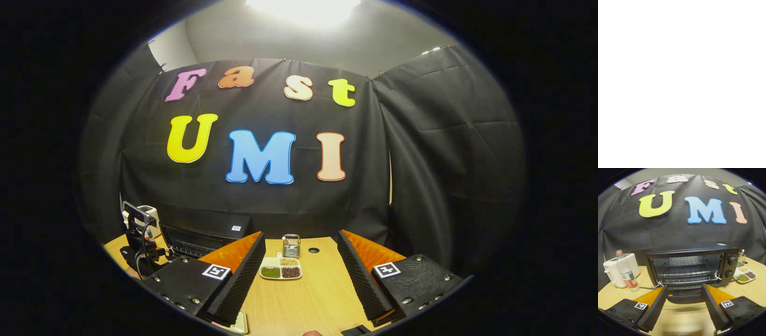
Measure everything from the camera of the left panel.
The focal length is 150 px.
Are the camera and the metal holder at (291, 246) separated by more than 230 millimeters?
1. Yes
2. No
1
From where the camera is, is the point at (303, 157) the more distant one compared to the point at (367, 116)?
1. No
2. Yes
1
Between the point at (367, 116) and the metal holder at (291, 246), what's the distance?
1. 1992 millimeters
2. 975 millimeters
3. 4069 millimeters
2
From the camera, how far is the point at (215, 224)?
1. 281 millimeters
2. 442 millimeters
2
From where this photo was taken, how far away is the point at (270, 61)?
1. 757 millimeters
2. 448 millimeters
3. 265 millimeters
1
